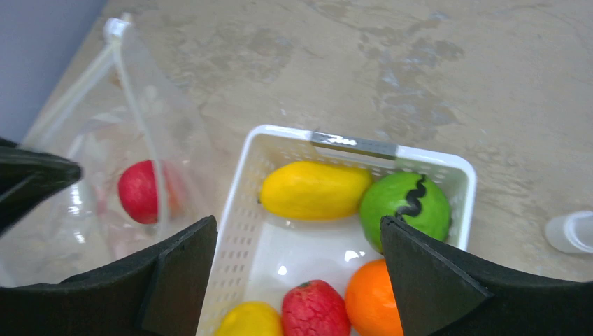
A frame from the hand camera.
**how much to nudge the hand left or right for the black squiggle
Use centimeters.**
9.2 cm to the right, approximately.

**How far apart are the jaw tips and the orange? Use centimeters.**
It measures 14.8 cm.

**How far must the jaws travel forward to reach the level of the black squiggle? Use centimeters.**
6.4 cm in the pointing direction.

